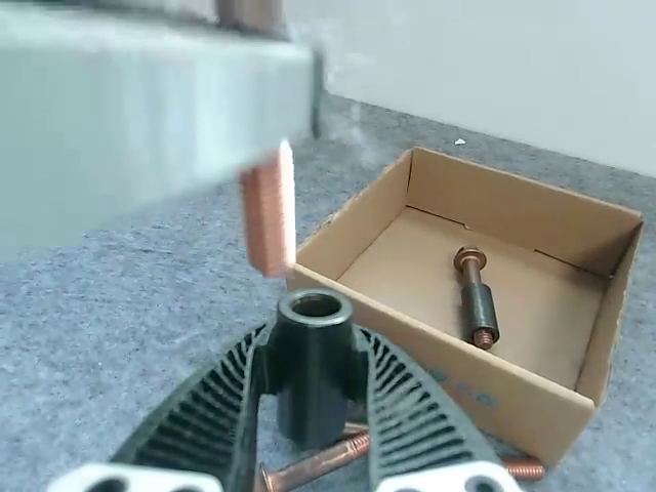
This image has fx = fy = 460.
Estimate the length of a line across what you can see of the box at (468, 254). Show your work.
Physical size ≈ 16.9 cm
Edge pixels: (372, 184), (611, 358)
Size in pixels = √((611 - 372)² + (358 - 184)²) = 296 px
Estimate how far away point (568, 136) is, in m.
0.424
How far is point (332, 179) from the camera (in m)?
0.403
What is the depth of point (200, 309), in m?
0.287
